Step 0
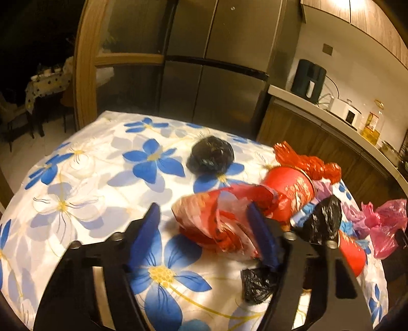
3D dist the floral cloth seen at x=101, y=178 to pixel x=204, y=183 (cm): 14
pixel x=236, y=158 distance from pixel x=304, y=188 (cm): 14
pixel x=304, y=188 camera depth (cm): 18
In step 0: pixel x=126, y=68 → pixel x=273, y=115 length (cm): 98
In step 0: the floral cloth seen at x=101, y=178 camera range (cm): 18
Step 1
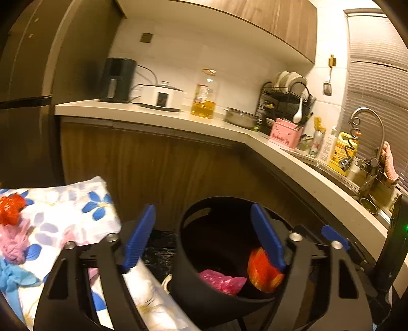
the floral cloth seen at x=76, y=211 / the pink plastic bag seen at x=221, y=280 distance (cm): 37
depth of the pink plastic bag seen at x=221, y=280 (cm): 30
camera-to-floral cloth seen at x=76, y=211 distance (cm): 25
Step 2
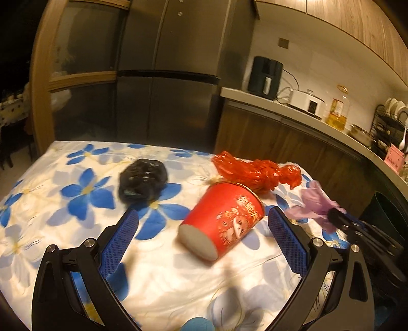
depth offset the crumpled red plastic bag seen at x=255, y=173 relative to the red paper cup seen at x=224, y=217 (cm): 10
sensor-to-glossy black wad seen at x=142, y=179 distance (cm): 19
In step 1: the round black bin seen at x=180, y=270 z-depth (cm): 18
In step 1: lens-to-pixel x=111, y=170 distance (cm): 69
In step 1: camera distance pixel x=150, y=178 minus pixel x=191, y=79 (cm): -32
